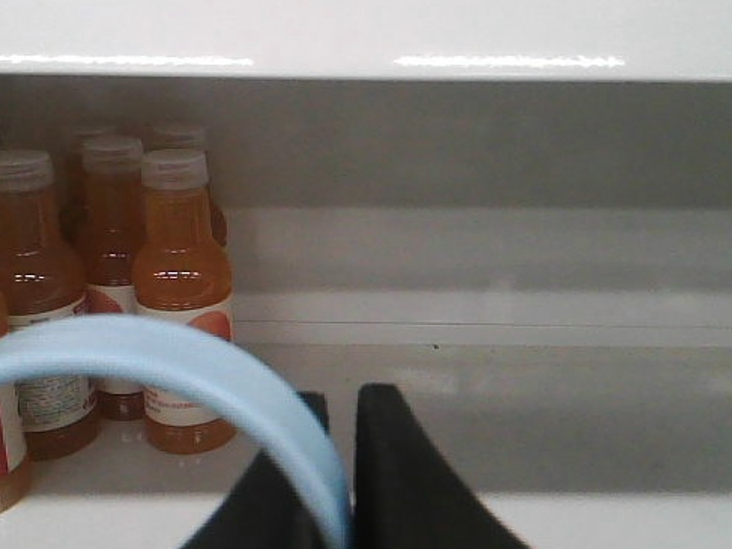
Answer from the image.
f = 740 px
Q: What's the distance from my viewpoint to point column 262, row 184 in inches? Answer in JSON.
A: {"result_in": 23.3}
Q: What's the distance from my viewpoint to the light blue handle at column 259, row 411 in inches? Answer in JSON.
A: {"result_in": 3.7}
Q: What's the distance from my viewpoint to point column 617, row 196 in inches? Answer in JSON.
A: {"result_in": 24.1}
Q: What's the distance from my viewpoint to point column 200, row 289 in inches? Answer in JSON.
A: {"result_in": 17.8}
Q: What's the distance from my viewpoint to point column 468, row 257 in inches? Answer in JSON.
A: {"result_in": 24.6}
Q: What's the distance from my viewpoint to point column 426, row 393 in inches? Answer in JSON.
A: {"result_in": 22.7}
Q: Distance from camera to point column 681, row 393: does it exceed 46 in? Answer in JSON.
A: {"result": false}
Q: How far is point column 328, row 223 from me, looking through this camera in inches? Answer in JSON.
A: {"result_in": 23.9}
